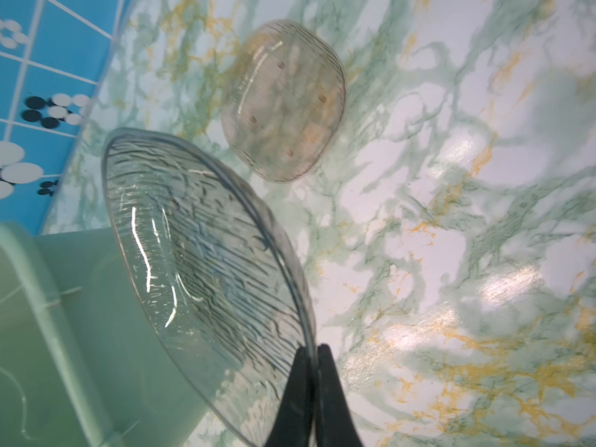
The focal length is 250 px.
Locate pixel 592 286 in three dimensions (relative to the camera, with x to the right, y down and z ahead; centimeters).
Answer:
(23.5, 4.7, 19.5)

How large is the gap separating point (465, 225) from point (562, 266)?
7.6 cm

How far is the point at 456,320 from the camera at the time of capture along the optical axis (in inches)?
9.38

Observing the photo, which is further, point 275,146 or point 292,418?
point 275,146

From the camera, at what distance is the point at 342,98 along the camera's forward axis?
0.809ft

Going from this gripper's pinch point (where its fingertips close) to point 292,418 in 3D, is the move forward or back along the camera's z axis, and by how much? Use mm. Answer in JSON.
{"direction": "back", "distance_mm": 31}

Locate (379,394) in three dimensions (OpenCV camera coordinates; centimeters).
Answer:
(9.1, 17.9, 28.2)

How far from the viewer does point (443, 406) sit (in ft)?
0.842

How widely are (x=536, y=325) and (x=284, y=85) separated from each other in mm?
318

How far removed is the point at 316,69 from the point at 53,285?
28.9cm

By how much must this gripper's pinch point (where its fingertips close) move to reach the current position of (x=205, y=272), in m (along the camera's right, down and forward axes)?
(-0.053, -0.024, 0.042)

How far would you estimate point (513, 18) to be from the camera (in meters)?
0.188

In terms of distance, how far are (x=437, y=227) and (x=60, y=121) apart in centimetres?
60.1

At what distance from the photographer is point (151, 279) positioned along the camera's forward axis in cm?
15.9

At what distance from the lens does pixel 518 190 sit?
20.4 cm

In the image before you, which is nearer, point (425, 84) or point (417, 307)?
point (425, 84)

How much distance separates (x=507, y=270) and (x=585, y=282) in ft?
0.170

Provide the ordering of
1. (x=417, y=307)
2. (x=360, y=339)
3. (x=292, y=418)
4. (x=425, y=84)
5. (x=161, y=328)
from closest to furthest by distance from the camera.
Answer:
(x=292, y=418) < (x=161, y=328) < (x=425, y=84) < (x=417, y=307) < (x=360, y=339)

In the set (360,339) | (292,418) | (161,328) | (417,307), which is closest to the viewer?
(292,418)

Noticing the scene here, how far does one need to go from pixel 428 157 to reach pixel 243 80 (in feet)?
0.704

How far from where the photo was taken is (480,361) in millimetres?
236

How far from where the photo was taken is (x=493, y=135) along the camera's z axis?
0.205 meters

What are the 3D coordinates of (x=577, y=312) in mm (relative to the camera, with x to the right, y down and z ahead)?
(230, 69, 202)

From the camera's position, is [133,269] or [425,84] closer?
[133,269]

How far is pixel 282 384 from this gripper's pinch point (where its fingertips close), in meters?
0.045

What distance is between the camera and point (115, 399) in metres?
0.201

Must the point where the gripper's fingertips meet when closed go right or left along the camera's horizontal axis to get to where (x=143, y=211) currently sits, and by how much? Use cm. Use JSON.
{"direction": "left", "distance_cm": 8.8}
